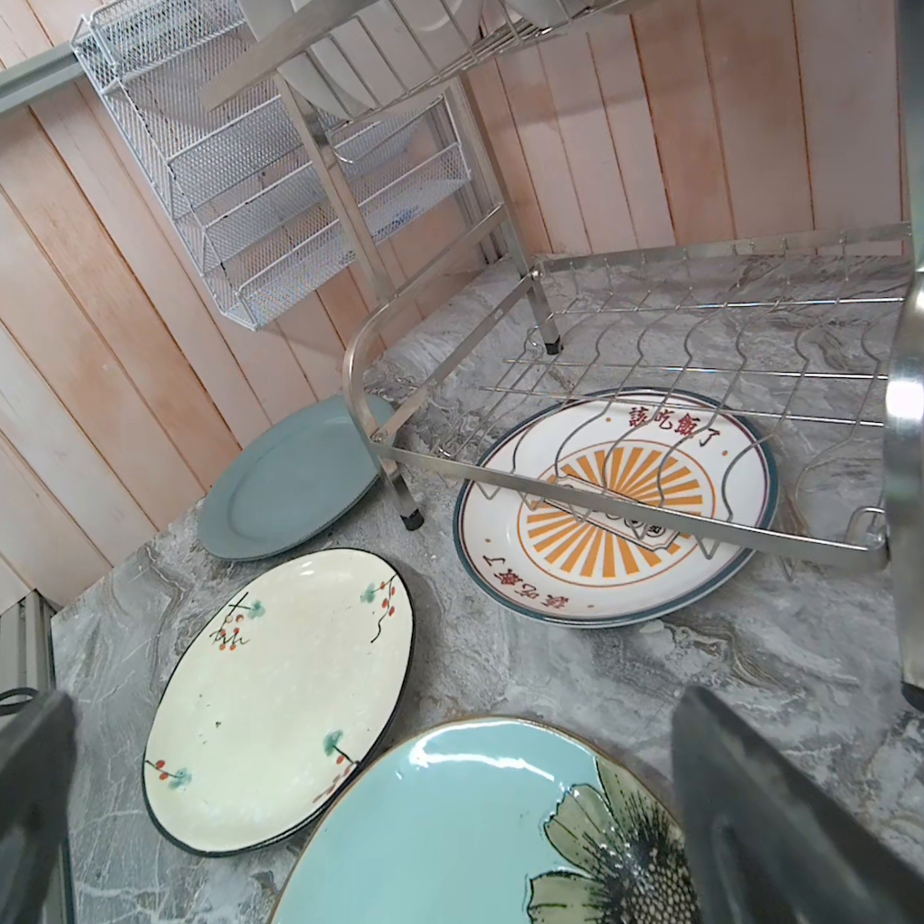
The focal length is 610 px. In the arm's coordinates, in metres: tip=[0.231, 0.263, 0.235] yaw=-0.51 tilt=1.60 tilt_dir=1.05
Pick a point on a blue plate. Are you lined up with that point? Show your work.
Blue plate: at (447, 832)
Where the gripper would land if it went straight down: below the image
Error right in the image ≈ -0.065 m
Error up in the image ≈ 0.112 m
Image right, in the arm's axes = (cos(yaw), sin(yaw)) = (cos(-0.51), sin(-0.51)) = (0.873, -0.488)
Image up, in the arm's axes = (-sin(yaw), cos(yaw)) = (0.488, 0.873)
Move = error right × image right + error up × image up = -0.065 × (0.873, -0.488) + 0.112 × (0.488, 0.873) = (-0.002, 0.129) m
Goal = tip + move = (0.231, 0.263) + (-0.002, 0.129) = (0.229, 0.392) m
Length of the move = √((-0.002)² + 0.129²) = 0.129 m
Lined up (within 0.02 m)? 0.129 ≥ 0.02, so no
